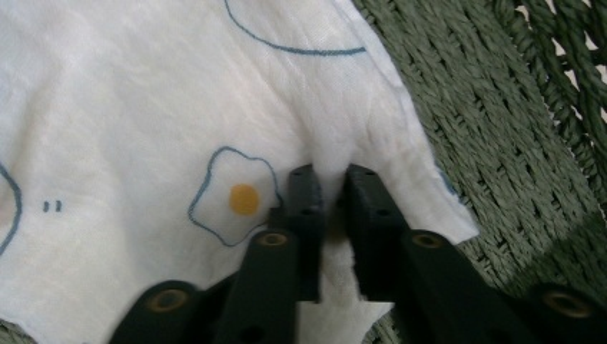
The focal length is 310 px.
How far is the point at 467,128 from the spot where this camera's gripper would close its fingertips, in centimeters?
5.7

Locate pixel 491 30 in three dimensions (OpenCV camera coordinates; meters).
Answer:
(0.069, -0.051, 0.112)

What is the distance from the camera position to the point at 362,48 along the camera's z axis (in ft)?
0.298

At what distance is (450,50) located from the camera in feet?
0.368

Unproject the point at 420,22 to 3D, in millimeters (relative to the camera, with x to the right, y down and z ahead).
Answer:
(42, -53, 109)

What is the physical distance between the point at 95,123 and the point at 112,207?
2.5cm

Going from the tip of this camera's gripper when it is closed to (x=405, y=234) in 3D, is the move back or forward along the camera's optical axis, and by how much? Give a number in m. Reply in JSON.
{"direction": "back", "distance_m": 0.038}

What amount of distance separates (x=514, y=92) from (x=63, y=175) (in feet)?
0.511

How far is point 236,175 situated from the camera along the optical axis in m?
0.096

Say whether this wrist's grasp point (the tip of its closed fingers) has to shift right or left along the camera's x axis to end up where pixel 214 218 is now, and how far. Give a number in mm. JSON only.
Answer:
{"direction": "left", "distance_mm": 38}

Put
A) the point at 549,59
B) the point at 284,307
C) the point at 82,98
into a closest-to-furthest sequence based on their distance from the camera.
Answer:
the point at 284,307 → the point at 82,98 → the point at 549,59

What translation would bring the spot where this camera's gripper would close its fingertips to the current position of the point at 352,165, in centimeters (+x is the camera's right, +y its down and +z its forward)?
(0.5, -0.9, -1.4)

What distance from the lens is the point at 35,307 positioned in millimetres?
91

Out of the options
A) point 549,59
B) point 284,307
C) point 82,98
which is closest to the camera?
point 284,307

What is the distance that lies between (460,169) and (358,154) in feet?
0.159

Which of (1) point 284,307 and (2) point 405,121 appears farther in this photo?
(2) point 405,121

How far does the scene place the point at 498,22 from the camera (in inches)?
4.40

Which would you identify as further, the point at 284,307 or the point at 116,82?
the point at 116,82

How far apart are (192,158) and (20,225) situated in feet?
0.171

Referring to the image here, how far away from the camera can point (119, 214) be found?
94 mm

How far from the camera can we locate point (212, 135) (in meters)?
0.094

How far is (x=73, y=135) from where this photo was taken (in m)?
0.088

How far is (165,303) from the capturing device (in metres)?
0.056

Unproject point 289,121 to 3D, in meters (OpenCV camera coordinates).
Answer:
(-0.004, -0.016, 0.097)

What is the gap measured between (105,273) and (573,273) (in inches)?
7.14

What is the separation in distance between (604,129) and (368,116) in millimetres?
88

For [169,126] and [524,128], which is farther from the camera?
[524,128]
